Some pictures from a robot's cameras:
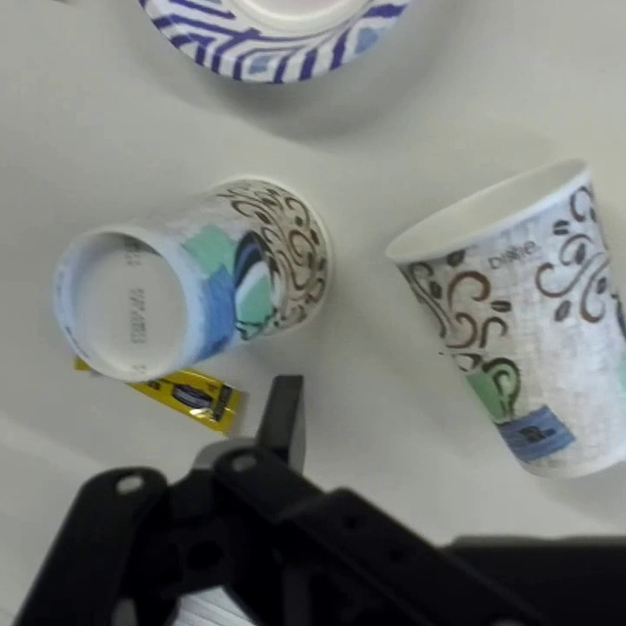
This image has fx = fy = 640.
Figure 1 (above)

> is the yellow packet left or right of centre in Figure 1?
Left
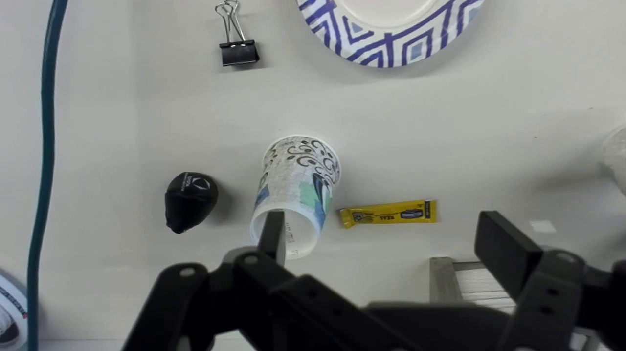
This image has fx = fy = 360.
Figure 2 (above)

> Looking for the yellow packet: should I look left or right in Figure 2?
Right
